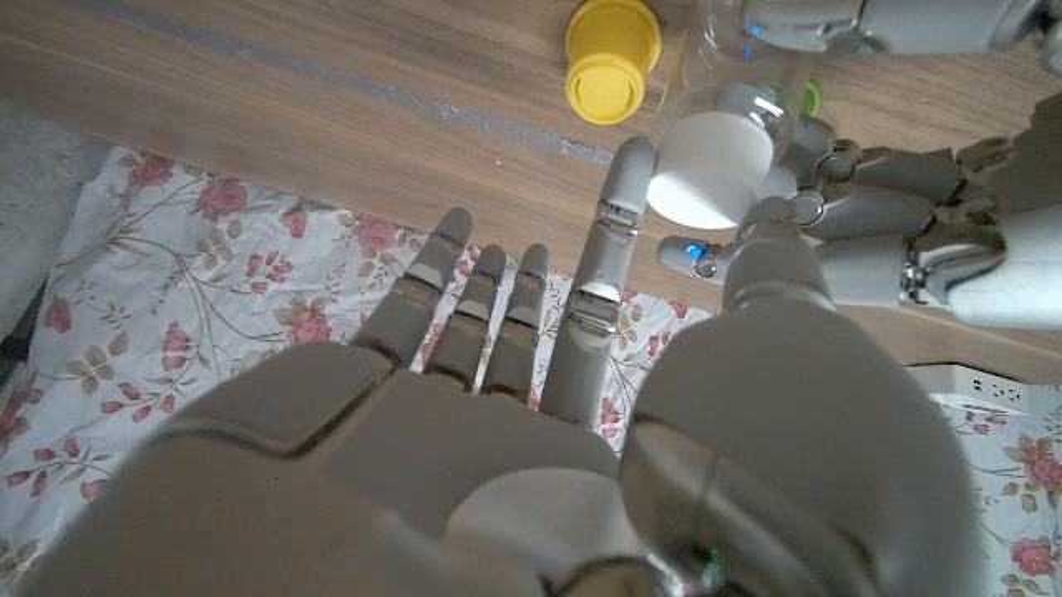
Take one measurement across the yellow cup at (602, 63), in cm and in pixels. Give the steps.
Physical size ≈ 4.7 cm
Endpoints: (568, 63), (654, 63)
Size in the image = 654 - 568 = 86 px
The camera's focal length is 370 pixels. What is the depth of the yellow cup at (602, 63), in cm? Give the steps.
Depth = focal length · physical size / size in the image = 370 · 4.7 / 86 = 20.2 cm
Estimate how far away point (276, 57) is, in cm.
27.9
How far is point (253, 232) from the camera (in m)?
0.502
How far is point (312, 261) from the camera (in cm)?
51.0
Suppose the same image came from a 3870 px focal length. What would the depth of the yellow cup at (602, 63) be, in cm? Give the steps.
Depth = focal length · physical size / size in the image = 3870 · 4.7 / 86 = 211.5 cm
